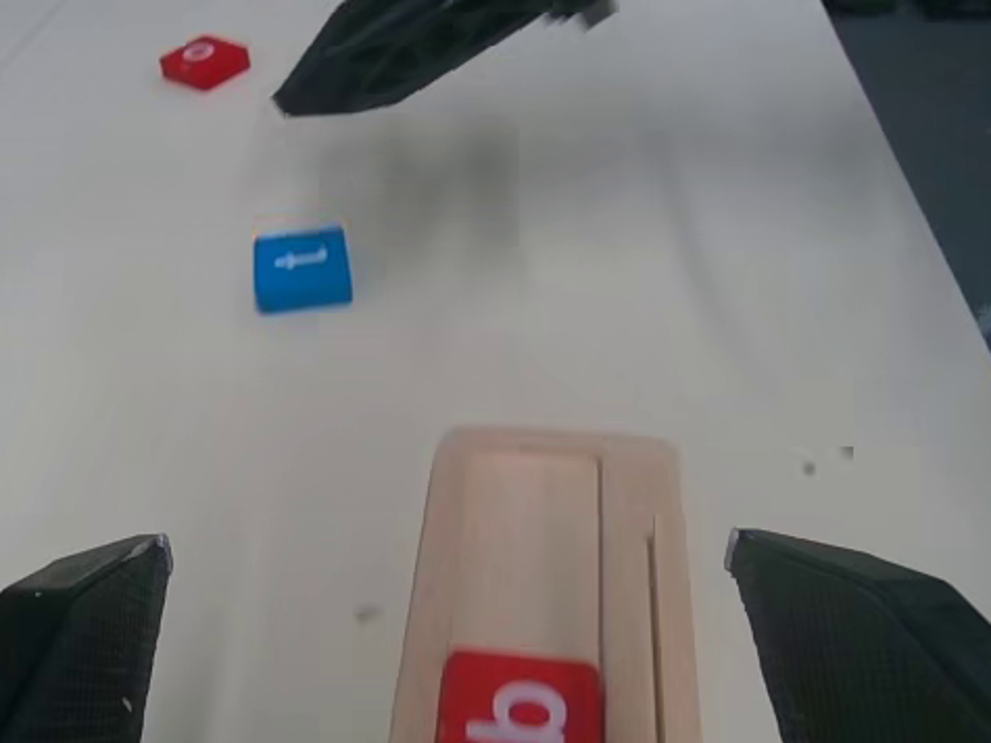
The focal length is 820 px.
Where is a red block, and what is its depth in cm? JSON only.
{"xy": [522, 718], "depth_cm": 14.8}
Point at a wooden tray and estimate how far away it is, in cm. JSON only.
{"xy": [549, 547], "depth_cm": 17.7}
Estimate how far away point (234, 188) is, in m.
0.289
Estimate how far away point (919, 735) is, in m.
0.068
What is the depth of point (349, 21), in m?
0.243
